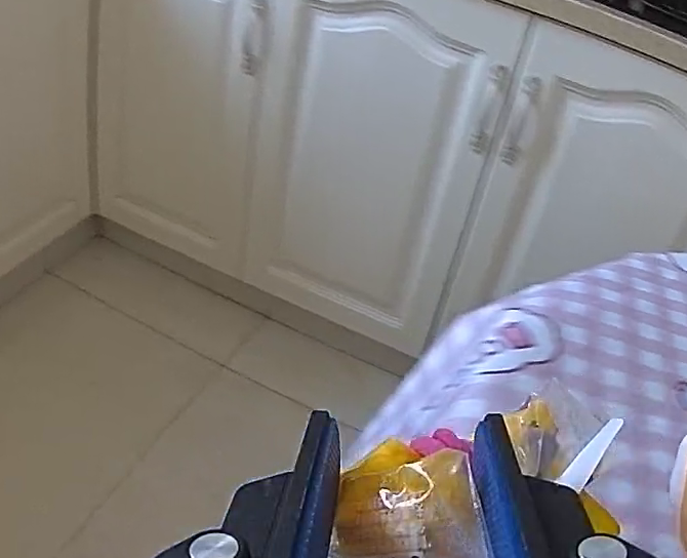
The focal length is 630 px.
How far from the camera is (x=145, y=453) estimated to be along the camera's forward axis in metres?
1.031

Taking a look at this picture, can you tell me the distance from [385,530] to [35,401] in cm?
112.6

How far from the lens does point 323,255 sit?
1184 mm

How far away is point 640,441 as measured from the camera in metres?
0.273

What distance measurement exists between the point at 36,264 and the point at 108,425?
1.467ft

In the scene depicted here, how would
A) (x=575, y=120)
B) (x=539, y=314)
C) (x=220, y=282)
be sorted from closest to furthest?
(x=539, y=314)
(x=575, y=120)
(x=220, y=282)

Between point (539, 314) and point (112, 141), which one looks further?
point (112, 141)

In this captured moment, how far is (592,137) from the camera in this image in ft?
2.783

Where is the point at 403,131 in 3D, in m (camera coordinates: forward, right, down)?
(0.979, 0.092, -0.231)

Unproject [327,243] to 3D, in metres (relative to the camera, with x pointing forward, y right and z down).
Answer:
(1.164, -0.029, -0.065)

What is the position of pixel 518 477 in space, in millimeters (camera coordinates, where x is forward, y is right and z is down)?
(99, 29, 33)

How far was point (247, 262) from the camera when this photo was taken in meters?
1.279

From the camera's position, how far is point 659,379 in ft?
1.017

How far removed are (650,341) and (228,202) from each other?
3.240 ft

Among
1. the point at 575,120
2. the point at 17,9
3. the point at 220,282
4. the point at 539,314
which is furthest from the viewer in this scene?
the point at 220,282

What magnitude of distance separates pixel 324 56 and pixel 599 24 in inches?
16.84

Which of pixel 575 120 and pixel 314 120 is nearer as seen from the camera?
pixel 575 120

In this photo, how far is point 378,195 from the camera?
1.061 m

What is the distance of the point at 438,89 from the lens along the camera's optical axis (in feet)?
2.999

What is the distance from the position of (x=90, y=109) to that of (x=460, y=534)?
133.0cm

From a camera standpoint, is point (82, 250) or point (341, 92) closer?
point (341, 92)

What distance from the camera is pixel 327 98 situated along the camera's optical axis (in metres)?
1.006

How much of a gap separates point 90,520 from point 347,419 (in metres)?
0.505
